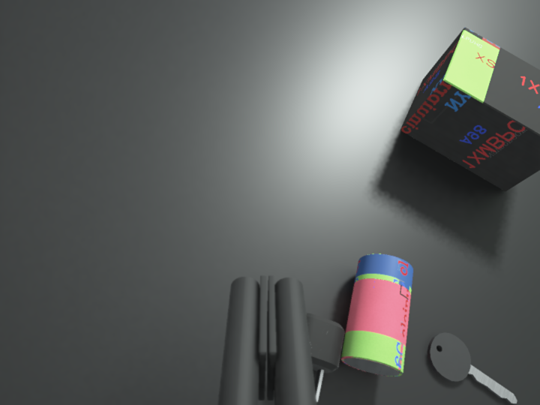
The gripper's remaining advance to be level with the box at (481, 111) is 18cm.
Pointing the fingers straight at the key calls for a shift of 12cm right and 12cm down.
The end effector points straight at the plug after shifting 3cm right and 8cm down.
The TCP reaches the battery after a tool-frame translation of 6cm right, 7cm down and 6cm forward.
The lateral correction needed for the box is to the right.
